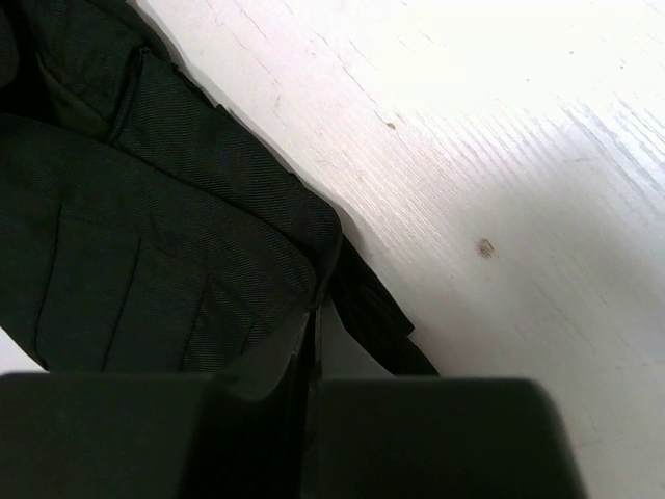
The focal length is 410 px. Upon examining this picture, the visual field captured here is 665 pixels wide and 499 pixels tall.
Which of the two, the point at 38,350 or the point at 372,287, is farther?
the point at 38,350

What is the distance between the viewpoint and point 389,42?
0.141 m

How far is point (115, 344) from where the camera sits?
0.221 metres

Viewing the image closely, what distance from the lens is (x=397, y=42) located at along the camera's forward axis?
14.0 cm

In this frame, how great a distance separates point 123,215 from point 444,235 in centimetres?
15.4

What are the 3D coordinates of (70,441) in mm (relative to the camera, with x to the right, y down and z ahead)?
(-20, 14, 30)

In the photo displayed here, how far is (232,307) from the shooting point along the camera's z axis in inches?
7.34

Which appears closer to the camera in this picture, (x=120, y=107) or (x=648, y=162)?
(x=648, y=162)

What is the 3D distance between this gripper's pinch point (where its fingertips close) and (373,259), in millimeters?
30

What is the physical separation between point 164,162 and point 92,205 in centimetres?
4.9

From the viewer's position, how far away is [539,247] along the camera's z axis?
5.19 inches

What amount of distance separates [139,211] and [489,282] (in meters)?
0.161

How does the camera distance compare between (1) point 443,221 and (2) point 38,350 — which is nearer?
(1) point 443,221

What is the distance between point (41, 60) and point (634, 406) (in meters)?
0.300

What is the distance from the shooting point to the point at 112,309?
8.51 inches

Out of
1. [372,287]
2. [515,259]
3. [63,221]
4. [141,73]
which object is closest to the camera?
[515,259]

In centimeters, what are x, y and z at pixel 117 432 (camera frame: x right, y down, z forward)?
(-1.6, 1.3, 3.0)

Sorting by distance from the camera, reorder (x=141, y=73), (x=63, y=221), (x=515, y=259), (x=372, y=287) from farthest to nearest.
(x=63, y=221) → (x=141, y=73) → (x=372, y=287) → (x=515, y=259)

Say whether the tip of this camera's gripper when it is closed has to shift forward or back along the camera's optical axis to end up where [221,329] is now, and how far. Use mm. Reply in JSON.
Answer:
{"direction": "forward", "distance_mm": 41}

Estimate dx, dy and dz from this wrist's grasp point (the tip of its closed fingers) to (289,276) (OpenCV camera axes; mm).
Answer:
(-12, -8, 21)

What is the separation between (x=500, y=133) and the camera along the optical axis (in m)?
0.130

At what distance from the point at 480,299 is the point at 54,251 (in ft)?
0.725

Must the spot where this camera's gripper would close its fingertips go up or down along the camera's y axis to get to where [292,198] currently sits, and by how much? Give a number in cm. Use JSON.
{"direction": "up", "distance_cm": 4.0}

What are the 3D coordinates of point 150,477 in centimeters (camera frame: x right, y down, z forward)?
(-1.3, 1.6, 2.8)

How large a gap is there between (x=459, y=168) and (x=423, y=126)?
0.020m

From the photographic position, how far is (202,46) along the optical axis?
0.181 metres

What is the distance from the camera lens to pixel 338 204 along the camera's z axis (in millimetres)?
165
